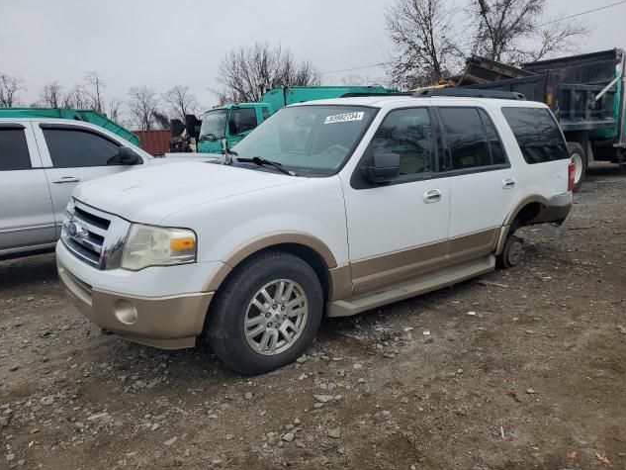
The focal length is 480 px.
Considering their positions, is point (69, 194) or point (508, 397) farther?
point (69, 194)

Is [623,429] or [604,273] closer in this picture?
[623,429]

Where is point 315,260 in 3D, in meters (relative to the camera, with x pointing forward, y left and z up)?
(3.50, -0.02, -0.19)

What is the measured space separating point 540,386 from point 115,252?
280cm

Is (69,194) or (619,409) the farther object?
(69,194)

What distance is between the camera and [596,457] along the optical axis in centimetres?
249

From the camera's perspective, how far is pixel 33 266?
245 inches

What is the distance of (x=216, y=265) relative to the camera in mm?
2917

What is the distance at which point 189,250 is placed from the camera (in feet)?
9.28

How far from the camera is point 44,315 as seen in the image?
4.53 m

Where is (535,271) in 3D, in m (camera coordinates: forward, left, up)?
(5.38, -2.47, -0.41)

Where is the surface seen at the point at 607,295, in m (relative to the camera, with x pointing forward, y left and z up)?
(4.61, -2.80, -0.57)

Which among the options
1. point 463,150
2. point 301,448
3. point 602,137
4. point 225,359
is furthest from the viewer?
point 602,137

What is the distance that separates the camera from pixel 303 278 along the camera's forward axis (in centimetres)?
333

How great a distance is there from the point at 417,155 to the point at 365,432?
2282mm

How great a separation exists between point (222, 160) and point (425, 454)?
269cm

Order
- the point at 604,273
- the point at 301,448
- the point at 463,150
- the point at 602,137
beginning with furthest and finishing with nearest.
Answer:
the point at 602,137
the point at 604,273
the point at 463,150
the point at 301,448

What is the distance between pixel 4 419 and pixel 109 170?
3443 mm

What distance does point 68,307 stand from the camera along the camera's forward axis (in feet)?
15.3

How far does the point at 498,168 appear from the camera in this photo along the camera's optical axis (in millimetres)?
4647

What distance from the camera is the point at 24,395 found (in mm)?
3155

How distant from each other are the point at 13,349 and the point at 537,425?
3.81 meters

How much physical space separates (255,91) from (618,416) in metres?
39.8
